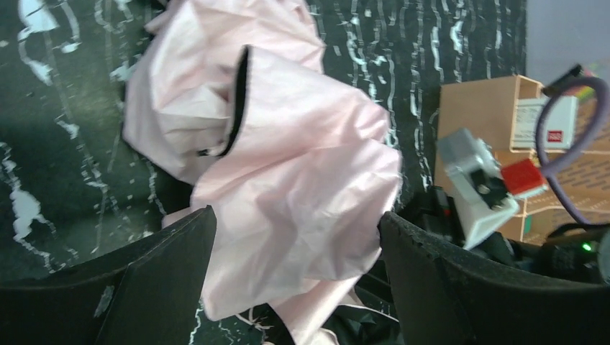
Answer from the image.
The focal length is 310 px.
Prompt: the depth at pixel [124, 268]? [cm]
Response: That's 7.6 cm.

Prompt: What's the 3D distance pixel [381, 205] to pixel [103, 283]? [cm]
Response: About 11.5 cm apart.

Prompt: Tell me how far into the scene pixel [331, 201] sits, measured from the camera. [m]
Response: It's about 0.142 m away.

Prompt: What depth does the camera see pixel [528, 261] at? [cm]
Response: I'd say 23.3 cm.

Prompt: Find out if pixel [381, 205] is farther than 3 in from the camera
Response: Yes

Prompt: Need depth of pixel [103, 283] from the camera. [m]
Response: I'd say 0.066 m.

